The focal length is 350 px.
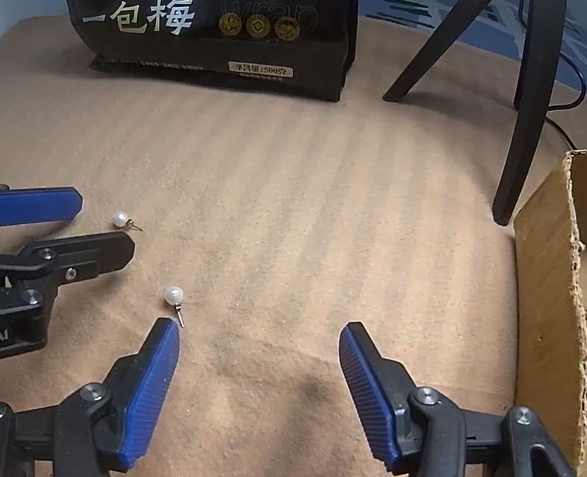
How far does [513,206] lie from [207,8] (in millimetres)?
233

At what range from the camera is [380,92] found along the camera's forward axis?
0.792 feet

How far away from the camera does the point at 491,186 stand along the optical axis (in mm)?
196

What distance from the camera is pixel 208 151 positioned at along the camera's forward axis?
20.6cm

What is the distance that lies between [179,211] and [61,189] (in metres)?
0.069

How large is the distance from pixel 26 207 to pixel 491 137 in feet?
0.982

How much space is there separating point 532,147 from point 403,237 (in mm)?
95

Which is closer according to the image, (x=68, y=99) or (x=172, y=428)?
(x=172, y=428)

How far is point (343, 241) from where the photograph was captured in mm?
173

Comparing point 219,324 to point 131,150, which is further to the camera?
point 131,150

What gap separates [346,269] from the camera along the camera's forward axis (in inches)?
6.49

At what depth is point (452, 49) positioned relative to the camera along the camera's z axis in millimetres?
283

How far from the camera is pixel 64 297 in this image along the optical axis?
0.152 m

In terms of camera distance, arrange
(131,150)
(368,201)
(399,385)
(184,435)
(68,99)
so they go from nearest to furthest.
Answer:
(399,385) → (184,435) → (368,201) → (131,150) → (68,99)

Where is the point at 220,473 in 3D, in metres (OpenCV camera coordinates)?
(-0.026, 0.094, 0.115)

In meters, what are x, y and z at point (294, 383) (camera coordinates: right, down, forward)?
(0.002, 0.060, 0.136)

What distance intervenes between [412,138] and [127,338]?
0.667ft

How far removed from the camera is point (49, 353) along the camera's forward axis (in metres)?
0.136

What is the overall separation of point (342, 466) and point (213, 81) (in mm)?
260

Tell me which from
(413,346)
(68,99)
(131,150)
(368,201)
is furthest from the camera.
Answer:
(68,99)

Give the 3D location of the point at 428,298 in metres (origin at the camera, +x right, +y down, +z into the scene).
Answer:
(0.065, 0.028, 0.157)

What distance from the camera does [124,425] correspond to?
63 mm

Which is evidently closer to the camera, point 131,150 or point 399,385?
point 399,385
